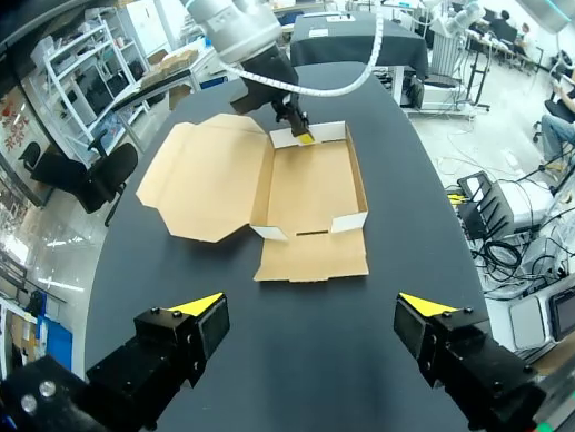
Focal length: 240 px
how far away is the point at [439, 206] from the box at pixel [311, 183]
approximately 210 mm
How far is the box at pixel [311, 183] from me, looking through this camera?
approximately 378 mm
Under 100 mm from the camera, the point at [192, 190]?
no
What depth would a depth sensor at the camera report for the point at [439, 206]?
approximately 305 mm
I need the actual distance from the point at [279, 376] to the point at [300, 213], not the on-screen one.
approximately 231 mm
